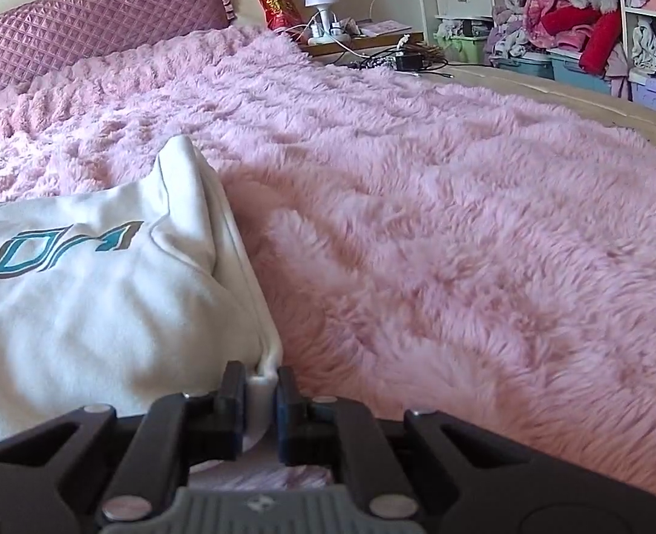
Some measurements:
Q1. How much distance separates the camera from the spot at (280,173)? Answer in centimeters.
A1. Somewhere near 37.5 cm.

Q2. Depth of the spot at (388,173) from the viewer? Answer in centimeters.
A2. Depth: 33.7 cm.

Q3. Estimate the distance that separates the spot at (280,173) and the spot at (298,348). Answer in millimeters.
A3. My estimate is 216 mm.

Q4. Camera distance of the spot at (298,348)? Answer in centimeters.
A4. Approximately 19.3 cm.

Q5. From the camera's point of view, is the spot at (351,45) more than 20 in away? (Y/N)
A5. Y

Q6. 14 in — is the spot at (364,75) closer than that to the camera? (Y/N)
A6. N

